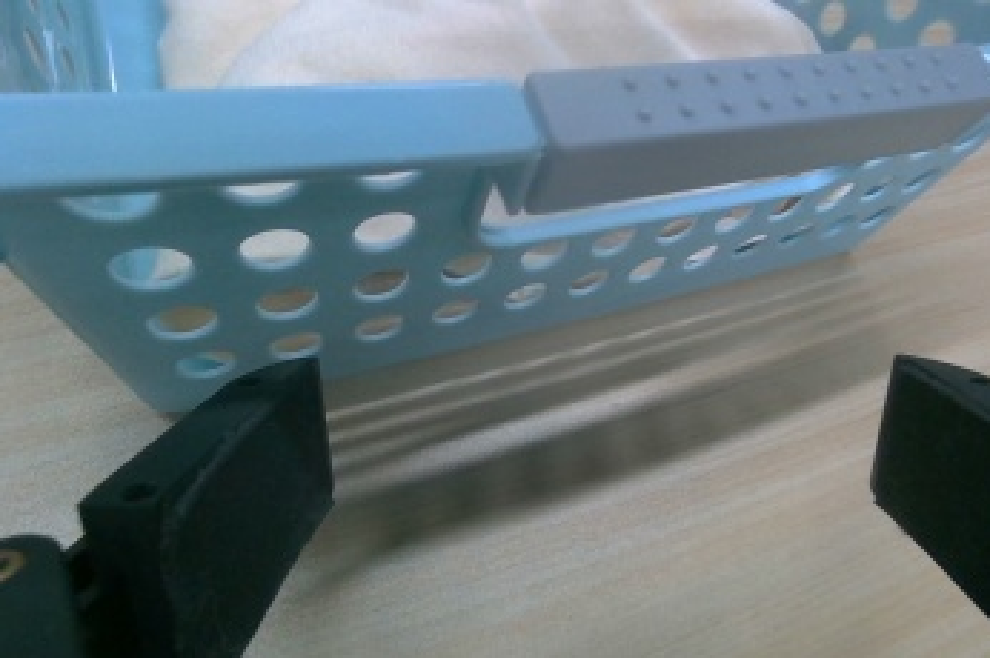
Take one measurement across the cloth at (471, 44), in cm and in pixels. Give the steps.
Actual span: about 17.7 cm
Edges: (164, 44), (816, 44)
Apparent span = 816 - 164 = 652 px
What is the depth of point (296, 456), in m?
0.083
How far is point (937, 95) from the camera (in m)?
0.089
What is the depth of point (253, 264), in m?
0.087
